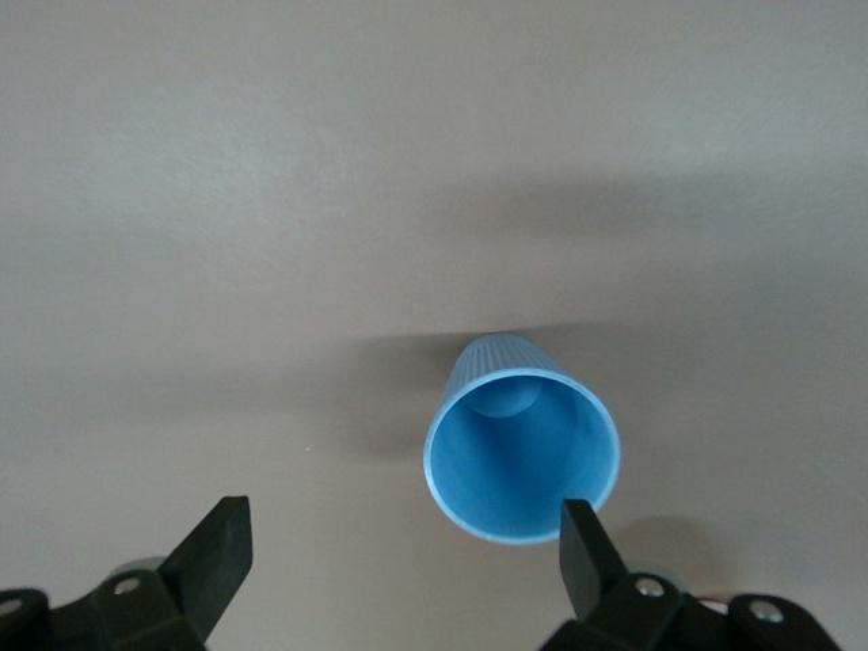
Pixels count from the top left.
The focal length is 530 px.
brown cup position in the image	not visible
pixel of the blue cup	(x=522, y=442)
